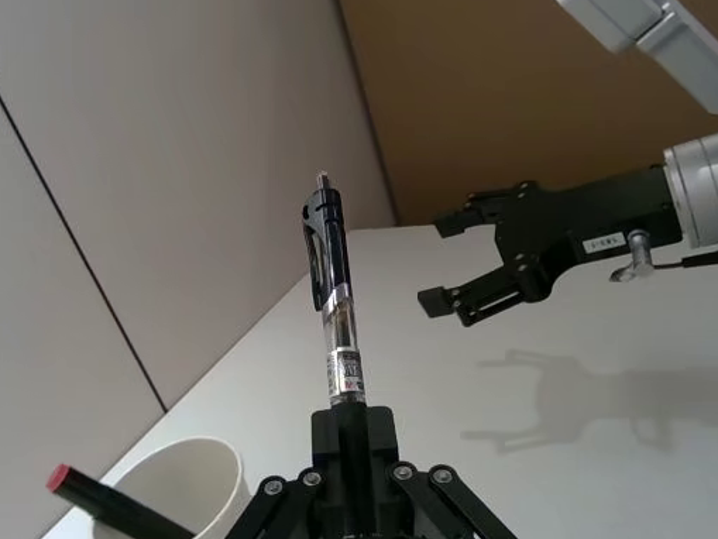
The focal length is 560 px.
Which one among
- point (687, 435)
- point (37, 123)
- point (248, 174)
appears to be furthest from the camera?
point (248, 174)

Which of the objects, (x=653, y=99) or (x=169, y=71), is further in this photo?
(x=653, y=99)

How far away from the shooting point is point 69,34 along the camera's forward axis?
0.489 metres

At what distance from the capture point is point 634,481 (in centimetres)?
38.6

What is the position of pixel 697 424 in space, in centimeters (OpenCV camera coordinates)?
(24.4, 11.1, 41.8)

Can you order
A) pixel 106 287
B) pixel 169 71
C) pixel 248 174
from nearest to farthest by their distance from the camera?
pixel 106 287 < pixel 169 71 < pixel 248 174

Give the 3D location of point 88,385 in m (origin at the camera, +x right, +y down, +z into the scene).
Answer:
(-0.256, 0.110, 0.515)

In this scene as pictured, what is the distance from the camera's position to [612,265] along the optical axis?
0.632 m

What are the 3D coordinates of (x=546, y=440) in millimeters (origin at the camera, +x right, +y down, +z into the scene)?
(141, 129, 434)

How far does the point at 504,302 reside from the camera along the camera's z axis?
33.2cm

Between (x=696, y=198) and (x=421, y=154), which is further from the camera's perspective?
(x=421, y=154)

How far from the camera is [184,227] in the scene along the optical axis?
615mm

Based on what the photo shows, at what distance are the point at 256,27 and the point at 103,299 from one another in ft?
1.333

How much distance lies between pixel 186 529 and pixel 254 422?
203 millimetres

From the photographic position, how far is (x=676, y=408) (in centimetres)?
43.5

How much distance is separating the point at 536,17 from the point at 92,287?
641 millimetres

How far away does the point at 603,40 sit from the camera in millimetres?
252

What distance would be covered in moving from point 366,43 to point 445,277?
0.420 m

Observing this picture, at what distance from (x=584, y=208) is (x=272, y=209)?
19.30 inches

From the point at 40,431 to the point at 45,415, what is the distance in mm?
13

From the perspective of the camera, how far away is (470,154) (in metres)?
0.889

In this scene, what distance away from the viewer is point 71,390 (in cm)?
50.2

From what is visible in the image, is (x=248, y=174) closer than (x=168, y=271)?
No
